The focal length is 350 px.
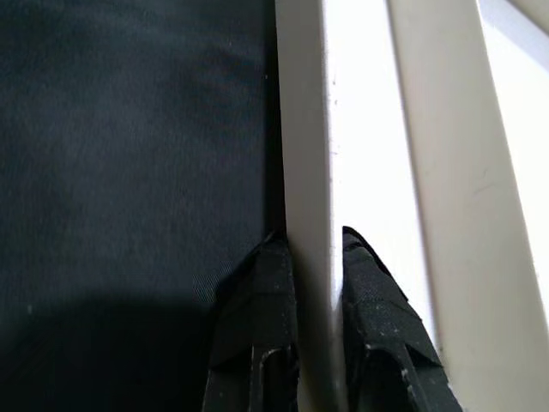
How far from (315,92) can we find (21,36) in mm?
84

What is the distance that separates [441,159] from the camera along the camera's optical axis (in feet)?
0.486

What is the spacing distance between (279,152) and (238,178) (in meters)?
0.019

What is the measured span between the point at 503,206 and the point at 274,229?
3.25 inches

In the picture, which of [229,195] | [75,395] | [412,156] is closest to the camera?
[75,395]

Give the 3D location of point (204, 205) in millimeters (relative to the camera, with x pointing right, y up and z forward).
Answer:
(-21, 0, 101)

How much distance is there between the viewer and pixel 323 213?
75 mm

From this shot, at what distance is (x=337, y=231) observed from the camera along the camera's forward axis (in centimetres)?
7.3

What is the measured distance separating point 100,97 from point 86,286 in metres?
0.054

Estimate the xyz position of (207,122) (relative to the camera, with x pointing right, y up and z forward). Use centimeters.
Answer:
(-2.2, 2.7, 11.1)

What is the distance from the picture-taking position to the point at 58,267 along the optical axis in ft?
0.266

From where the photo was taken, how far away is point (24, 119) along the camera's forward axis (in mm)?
89

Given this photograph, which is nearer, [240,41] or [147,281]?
[147,281]

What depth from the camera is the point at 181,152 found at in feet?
0.341

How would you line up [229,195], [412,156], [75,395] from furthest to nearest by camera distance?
[412,156], [229,195], [75,395]

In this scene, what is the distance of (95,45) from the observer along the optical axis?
0.105 metres

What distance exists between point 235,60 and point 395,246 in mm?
93

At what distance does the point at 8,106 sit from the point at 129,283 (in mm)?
57

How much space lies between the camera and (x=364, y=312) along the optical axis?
64 millimetres

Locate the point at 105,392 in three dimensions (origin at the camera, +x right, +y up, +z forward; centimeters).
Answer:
(-3.9, -4.2, 7.8)

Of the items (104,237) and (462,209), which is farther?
(462,209)

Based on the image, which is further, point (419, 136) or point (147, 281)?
point (419, 136)

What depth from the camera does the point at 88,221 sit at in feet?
0.288
